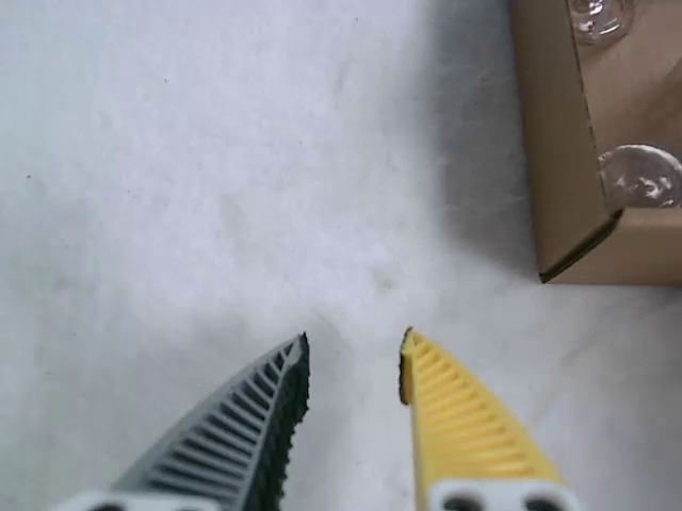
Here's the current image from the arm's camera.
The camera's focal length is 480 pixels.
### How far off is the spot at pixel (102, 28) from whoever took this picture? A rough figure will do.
The depth is 18 cm.

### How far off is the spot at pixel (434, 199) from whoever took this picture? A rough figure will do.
The depth is 16 cm.

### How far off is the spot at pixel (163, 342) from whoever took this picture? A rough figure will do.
The depth is 16 cm.

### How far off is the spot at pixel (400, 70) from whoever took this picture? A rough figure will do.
The depth is 17 cm.

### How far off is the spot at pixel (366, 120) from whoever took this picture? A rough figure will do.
The depth is 17 cm.

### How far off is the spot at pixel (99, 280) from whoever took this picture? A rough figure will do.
The depth is 16 cm.

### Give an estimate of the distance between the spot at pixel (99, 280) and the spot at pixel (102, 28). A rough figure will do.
Around 9 cm, point to point.

